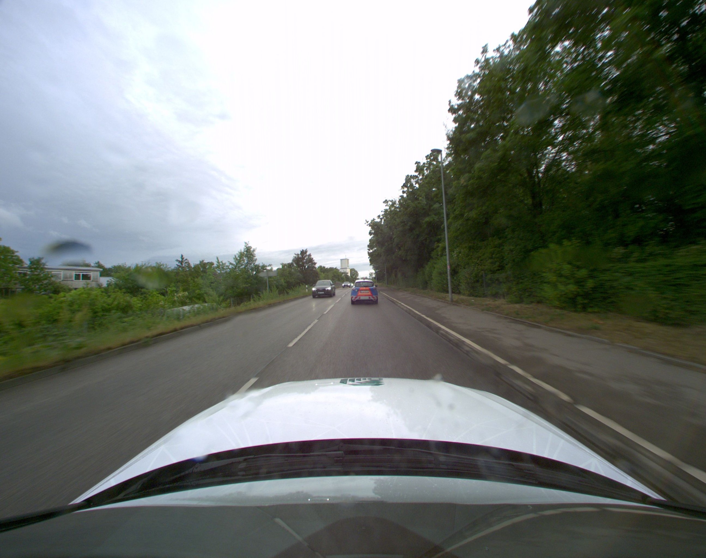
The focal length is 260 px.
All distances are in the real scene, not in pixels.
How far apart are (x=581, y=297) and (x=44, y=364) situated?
12.4 meters

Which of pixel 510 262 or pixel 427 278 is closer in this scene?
pixel 510 262

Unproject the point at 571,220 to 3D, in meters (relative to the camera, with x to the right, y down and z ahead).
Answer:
(7.92, -2.09, 9.79)

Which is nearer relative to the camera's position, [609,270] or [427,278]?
[609,270]

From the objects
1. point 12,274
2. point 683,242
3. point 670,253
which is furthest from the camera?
point 12,274

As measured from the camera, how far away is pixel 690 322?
520cm

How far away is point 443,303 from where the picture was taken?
13573 mm

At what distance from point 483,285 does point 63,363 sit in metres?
15.3

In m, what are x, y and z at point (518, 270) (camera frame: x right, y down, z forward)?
(6.44, -0.28, 10.58)

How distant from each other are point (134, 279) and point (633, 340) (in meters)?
66.6

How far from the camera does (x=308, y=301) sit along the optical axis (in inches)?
772

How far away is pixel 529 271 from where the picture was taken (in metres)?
9.89

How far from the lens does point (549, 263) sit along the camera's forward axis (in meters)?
8.00

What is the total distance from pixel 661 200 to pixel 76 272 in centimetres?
8362

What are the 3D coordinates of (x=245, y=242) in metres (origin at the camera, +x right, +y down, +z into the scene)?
(-13.21, -3.99, 31.02)

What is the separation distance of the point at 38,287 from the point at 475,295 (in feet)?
239

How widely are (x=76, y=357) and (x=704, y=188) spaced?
12.4 m

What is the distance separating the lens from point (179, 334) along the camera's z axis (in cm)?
794

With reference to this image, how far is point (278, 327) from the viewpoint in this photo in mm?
8899

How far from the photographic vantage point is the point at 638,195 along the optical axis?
7.82 metres

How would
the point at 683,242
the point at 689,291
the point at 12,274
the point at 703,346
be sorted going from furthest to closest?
1. the point at 12,274
2. the point at 683,242
3. the point at 689,291
4. the point at 703,346

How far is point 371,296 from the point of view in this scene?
51.6 feet

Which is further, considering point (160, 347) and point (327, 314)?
point (327, 314)
